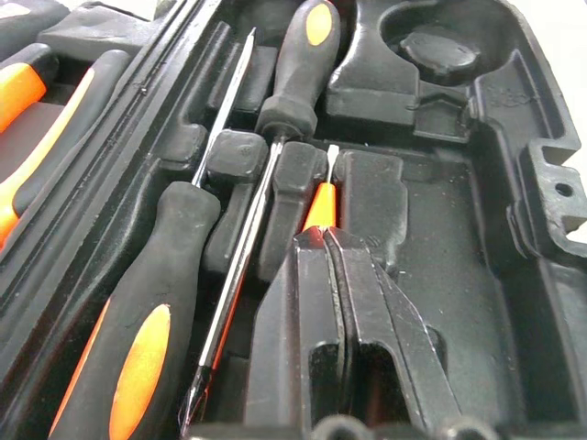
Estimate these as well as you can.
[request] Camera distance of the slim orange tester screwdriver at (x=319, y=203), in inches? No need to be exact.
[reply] 4 in, roughly.
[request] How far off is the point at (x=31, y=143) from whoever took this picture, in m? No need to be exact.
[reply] It's roughly 0.12 m from the lens.
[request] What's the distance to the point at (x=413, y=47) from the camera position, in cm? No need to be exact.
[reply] Approximately 16 cm.
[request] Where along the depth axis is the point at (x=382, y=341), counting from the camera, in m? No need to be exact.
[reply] Around 0.07 m.
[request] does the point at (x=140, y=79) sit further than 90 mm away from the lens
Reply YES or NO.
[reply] YES
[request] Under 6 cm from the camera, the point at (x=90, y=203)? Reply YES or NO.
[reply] NO
